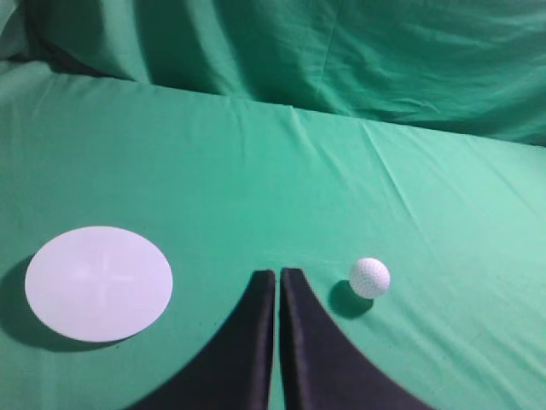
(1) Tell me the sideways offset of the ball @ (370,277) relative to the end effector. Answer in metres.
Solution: right: 0.092 metres
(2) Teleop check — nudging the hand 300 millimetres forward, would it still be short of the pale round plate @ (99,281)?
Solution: no
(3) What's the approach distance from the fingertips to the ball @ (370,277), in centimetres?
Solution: 25.6 centimetres
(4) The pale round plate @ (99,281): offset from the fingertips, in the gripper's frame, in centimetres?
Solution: left: 15.5 centimetres, down: 13.3 centimetres, forward: 21.2 centimetres
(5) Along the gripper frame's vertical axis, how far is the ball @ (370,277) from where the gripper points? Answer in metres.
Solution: down: 0.156 metres
